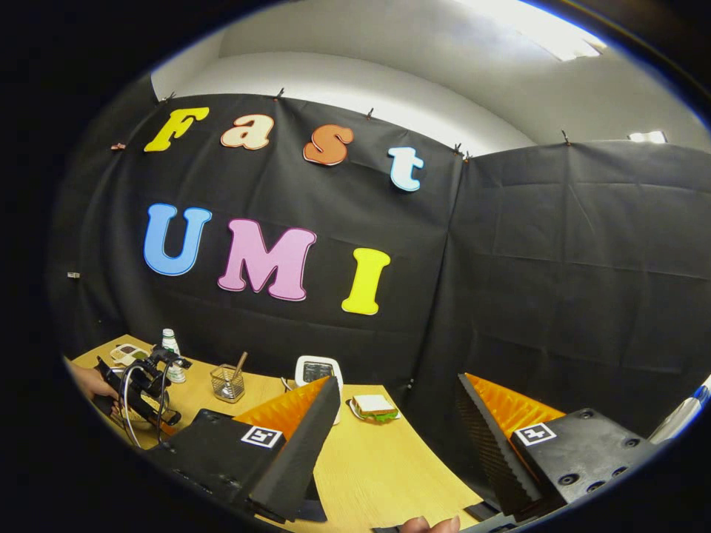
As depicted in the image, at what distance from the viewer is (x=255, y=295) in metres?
0.88

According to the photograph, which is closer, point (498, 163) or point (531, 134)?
point (498, 163)

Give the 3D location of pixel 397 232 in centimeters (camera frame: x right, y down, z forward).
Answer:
(18.4, -17.6, 104.2)

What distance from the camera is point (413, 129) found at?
1.20m

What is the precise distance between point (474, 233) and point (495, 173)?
393mm

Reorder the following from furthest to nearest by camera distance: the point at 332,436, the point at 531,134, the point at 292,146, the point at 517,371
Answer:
the point at 531,134 → the point at 292,146 → the point at 517,371 → the point at 332,436

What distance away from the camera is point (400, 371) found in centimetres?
103.1

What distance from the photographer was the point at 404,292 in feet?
3.42

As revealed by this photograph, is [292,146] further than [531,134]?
No

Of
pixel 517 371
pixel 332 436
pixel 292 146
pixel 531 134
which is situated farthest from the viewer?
pixel 531 134

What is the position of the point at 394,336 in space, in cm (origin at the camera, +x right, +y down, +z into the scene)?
(16.9, 36.0, 102.3)

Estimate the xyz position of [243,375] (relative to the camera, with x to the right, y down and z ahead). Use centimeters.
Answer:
(-43.5, 44.3, 72.6)

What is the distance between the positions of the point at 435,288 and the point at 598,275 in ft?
2.43

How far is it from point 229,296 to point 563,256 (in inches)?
49.86

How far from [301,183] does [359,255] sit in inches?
17.10

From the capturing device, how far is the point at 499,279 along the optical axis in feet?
2.67

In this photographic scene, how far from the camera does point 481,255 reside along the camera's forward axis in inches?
36.23

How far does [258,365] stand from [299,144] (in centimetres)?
108.9

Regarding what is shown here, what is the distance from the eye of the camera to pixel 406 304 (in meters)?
1.04

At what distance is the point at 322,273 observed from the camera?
95.1 centimetres

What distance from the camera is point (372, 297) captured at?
1002 millimetres

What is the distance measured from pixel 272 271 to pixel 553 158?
52.46 inches

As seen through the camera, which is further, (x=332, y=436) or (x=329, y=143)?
(x=329, y=143)
